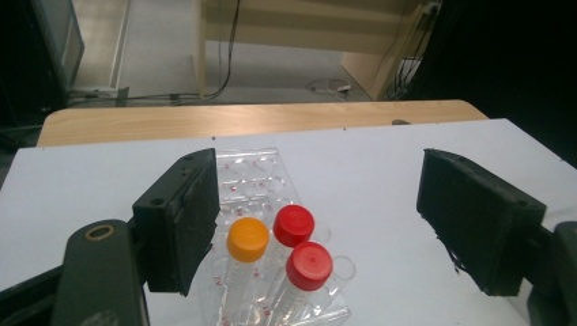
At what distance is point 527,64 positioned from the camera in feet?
3.443

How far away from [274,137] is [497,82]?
3.863 feet

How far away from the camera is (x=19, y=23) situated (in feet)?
3.230

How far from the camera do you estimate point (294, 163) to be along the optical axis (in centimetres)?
37.5

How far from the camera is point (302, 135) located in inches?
16.68

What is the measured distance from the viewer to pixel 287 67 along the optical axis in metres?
2.098

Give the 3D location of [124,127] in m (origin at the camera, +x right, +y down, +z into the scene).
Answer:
(-0.217, -0.047, 0.391)

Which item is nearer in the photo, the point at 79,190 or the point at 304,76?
the point at 79,190

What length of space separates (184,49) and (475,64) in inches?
68.17

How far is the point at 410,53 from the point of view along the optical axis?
174.6 cm

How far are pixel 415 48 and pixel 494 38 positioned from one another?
0.586 meters

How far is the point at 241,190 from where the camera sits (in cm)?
23.6

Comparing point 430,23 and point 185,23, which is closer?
point 430,23

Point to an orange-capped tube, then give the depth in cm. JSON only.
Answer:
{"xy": [246, 239], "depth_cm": 14.7}

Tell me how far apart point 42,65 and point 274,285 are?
53.93 inches

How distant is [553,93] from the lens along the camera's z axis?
0.959m

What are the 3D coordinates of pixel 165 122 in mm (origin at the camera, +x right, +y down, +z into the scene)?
(-170, -55, 412)

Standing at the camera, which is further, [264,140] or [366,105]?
[366,105]
